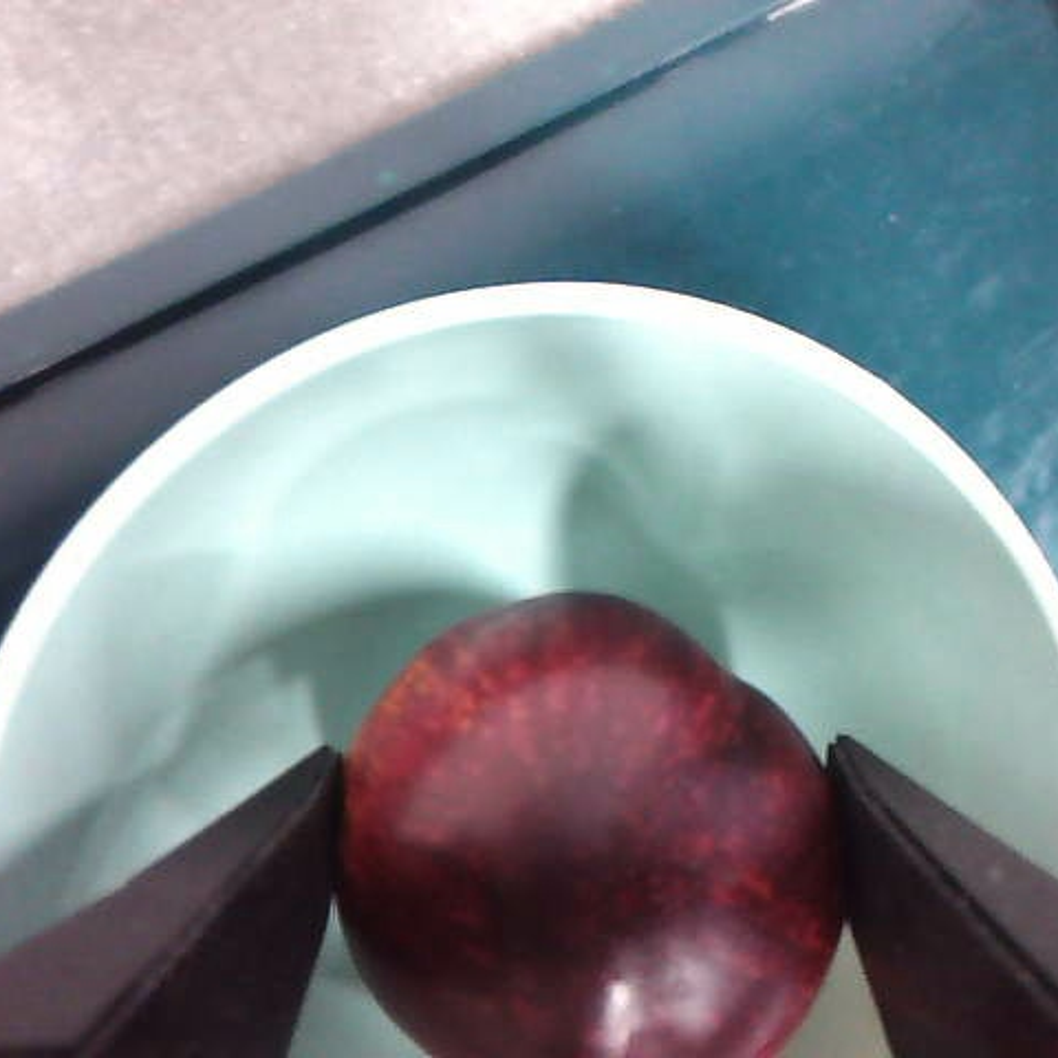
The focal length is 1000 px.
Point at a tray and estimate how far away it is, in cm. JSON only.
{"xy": [970, 243], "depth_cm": 17.1}
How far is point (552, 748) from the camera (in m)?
0.10
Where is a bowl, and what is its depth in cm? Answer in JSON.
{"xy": [970, 554], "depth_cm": 11.6}
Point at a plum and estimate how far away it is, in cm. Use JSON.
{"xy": [591, 827], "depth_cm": 9.5}
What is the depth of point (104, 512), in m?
0.10
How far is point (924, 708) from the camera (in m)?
0.13
